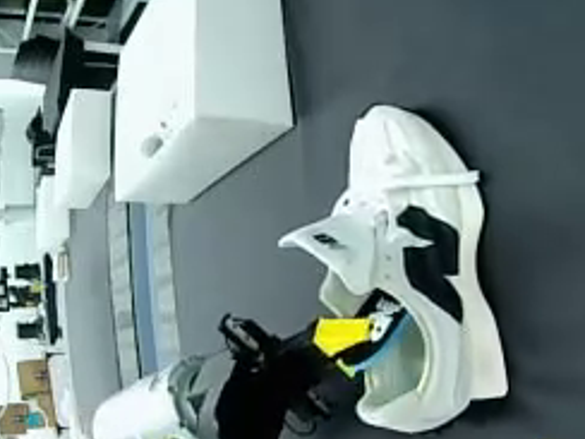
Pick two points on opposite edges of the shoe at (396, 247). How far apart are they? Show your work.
True size ≈ 25.3 cm
Edge pixels: (350, 146), (468, 404)
Size in pixels = √((468 - 350)² + (404 - 146)²) = 284 px
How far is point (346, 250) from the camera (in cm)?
35.6
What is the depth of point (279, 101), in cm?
61.9
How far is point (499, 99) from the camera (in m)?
0.398
